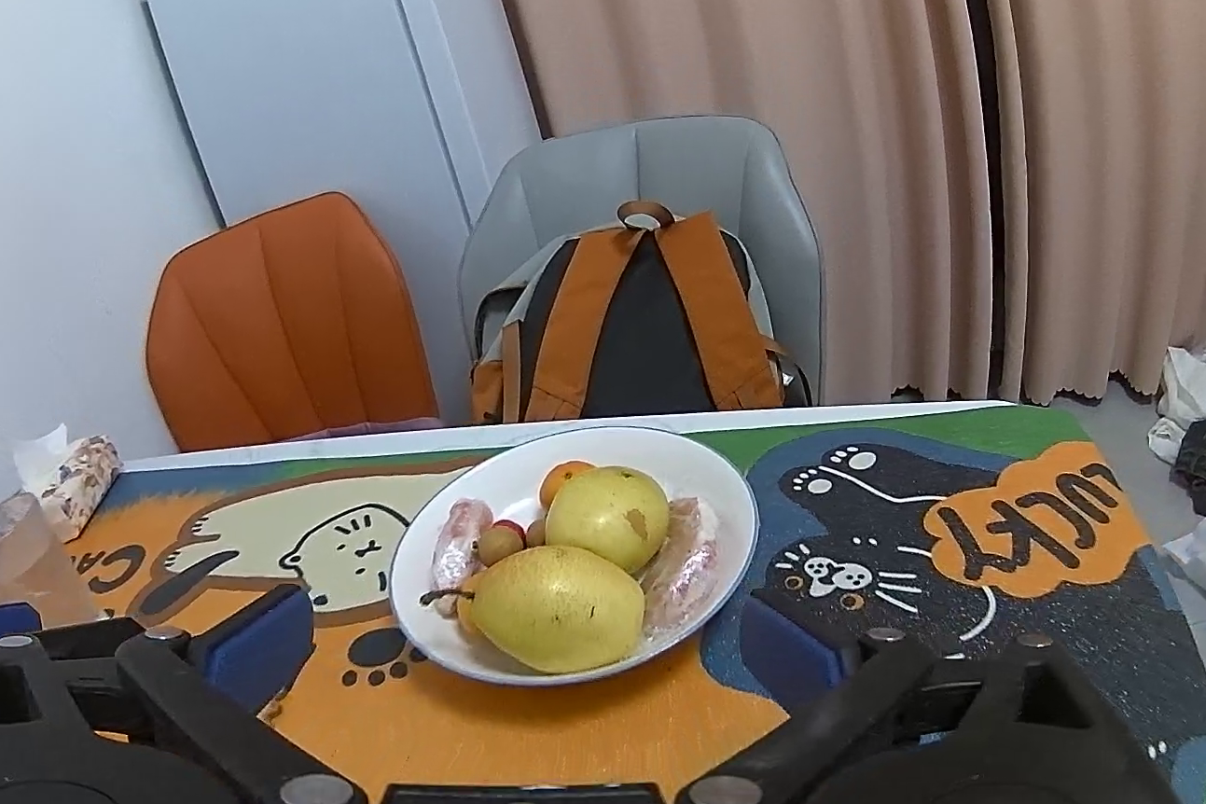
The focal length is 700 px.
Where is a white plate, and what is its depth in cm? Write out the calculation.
Location: (681, 464)
Edges: (390, 603), (756, 511)
Size in the image = sqrt((756 - 390)^2 + (603 - 511)^2) = 377 px
Physical size ≈ 20.8 cm
Depth = focal length * physical size / size in the image = 700 * 20.8 / 377 = 38.6 cm
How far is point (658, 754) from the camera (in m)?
0.295
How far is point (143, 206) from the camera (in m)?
1.083
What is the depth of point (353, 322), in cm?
113.2
